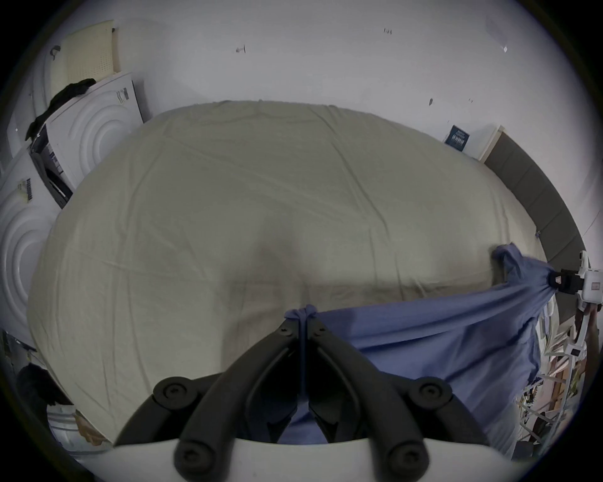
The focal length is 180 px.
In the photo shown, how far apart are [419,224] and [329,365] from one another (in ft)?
0.971

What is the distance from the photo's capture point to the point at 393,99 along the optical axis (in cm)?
63.6

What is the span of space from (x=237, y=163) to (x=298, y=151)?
131mm

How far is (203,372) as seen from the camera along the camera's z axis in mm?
132

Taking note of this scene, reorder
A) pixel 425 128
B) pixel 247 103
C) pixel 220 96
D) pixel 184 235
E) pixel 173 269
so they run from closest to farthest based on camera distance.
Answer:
pixel 173 269
pixel 184 235
pixel 247 103
pixel 220 96
pixel 425 128

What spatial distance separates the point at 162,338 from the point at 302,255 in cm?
19.7

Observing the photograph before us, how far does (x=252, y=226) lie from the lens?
23.2 cm

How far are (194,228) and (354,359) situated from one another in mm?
243

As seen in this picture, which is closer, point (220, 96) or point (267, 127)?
point (267, 127)

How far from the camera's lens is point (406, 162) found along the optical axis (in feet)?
1.308

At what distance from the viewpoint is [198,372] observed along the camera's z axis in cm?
13.1

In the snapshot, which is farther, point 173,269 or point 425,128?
point 425,128

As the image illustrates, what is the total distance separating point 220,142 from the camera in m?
0.352

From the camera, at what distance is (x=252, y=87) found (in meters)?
0.631

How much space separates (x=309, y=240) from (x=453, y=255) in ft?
0.866

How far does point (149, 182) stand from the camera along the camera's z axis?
0.264 m

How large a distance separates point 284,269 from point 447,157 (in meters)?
0.788

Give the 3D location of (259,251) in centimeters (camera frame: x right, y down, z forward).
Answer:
(-5.1, 1.2, 21.4)

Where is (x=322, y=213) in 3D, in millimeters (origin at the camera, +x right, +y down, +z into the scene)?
(30, -41, 256)

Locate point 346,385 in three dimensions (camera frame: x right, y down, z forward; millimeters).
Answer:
(16, 52, 50)

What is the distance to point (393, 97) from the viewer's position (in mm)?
625

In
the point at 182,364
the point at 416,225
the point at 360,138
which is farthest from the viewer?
the point at 360,138
